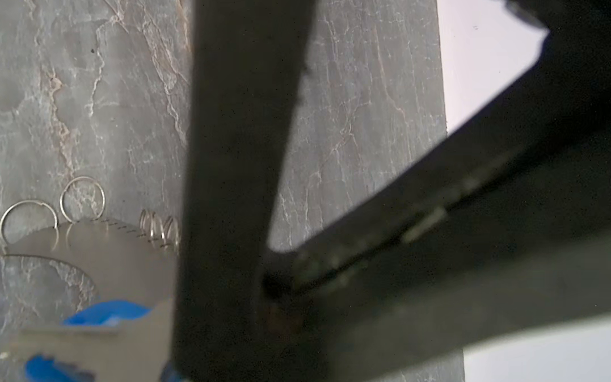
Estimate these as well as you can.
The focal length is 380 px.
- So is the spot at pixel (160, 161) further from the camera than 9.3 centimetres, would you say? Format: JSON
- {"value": true}
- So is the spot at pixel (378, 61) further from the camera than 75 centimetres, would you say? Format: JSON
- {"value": false}
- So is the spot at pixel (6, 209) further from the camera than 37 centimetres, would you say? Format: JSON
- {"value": false}
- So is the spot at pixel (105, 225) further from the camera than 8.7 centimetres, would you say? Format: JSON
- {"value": true}
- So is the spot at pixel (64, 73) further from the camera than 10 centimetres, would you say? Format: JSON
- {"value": true}
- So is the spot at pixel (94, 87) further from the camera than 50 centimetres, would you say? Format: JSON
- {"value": false}
